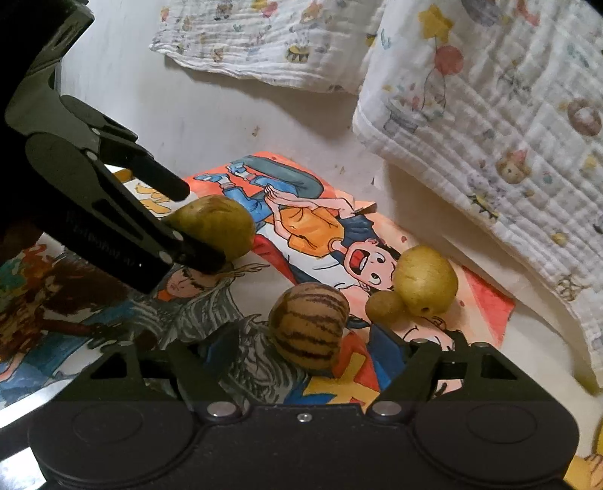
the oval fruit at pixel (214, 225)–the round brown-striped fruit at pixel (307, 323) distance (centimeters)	9.2
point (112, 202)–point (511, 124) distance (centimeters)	27.1
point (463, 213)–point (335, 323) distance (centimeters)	16.2
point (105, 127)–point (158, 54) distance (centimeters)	52.7
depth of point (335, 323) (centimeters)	14.9
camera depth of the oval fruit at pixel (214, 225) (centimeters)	18.3
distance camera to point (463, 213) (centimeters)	22.0
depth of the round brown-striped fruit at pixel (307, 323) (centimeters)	14.6
